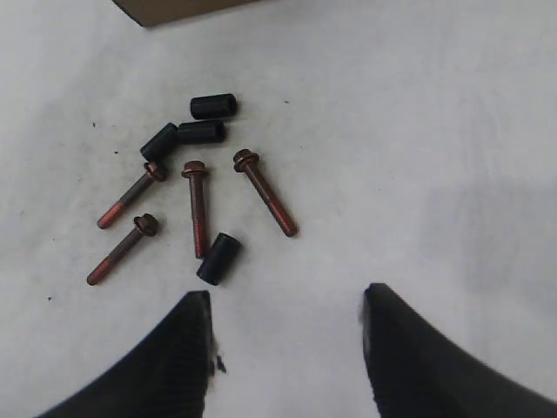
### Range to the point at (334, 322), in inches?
The point at (334, 322) sits 11 inches from the camera.

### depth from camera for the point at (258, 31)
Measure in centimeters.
In this image, the depth of the point at (258, 31) is roughly 35 centimeters.

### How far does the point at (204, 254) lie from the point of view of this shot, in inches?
The point at (204, 254) has a depth from the camera of 12 inches.

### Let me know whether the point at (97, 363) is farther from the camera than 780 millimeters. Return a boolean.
false

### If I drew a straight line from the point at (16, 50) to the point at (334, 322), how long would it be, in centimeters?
The segment joining the point at (16, 50) and the point at (334, 322) has a length of 43 centimeters.

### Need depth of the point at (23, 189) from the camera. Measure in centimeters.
The camera sees the point at (23, 189) at a depth of 40 centimeters.

